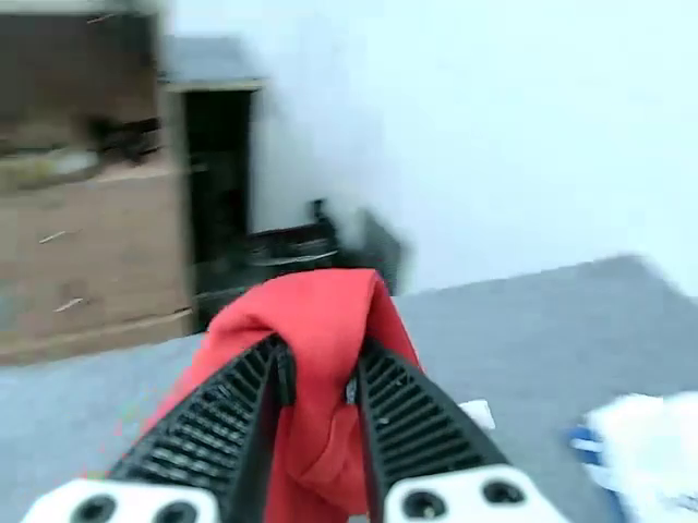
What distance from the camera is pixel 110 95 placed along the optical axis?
116.9 centimetres

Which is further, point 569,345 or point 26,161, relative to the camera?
point 26,161

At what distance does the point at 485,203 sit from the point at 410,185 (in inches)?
9.39

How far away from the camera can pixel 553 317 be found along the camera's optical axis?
0.67 meters

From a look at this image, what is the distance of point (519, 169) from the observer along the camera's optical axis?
2.942 feet

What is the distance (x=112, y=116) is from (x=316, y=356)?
124.9 centimetres

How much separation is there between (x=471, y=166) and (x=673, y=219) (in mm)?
391

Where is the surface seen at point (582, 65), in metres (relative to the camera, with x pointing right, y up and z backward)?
(0.371, 0.287, -0.749)

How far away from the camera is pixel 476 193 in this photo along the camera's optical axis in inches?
39.60

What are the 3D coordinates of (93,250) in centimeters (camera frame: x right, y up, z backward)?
(-58.7, 1.5, -120.5)

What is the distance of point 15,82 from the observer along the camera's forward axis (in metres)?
1.08

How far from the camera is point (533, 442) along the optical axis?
1.592 ft

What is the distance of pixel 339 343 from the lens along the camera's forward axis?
122 millimetres

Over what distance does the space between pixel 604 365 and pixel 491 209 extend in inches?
17.78

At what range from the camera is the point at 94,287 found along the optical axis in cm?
124.5

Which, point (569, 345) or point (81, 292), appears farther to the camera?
point (81, 292)

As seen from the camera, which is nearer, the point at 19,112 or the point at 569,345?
the point at 569,345

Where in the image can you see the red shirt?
(315,315)
